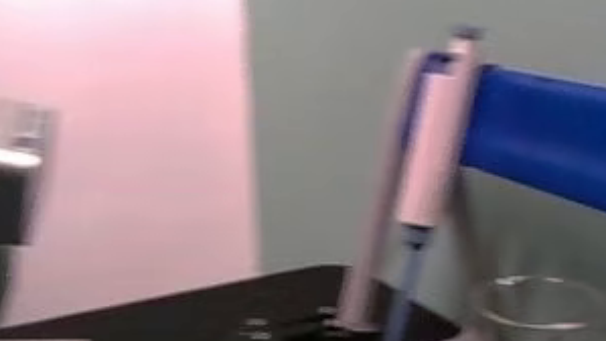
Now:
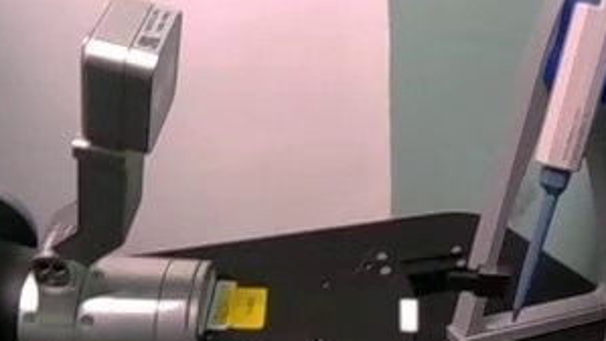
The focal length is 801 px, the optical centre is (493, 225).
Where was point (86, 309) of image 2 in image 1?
out of view
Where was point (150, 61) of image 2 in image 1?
[32, 162]
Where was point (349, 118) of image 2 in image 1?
[210, 176]
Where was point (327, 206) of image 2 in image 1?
[190, 265]
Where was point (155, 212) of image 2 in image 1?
hidden
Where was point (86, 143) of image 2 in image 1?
out of view
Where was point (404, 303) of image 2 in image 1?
out of view
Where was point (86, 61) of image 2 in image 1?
out of view
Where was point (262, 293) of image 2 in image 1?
out of view
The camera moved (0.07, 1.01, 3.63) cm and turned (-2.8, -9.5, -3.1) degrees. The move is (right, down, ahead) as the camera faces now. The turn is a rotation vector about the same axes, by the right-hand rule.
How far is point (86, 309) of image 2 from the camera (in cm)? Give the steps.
Same point in image 1: out of view, so can't triangulate
Depth ≈ 34.3 cm
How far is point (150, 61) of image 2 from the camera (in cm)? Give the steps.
Same point in image 1: (32, 162)
Lens distortion: small
Corrected for the turn = (32, 162) rotated by (2.8, 9.5, 3.1) degrees = (197, 109)
Parallax in y = 109 − 61 = 48 px
Pixels from centre = 109 − 225 = -116 px
Depth = (focal length × move down − pixels from centre × move ahead) ÷ parallax = (801 × 1.01 − (-116) × 3.63) ÷ 48 = (809.01 − (-421.08)) ÷ 48 = 1230.09 ÷ 48 = 25.6 cm
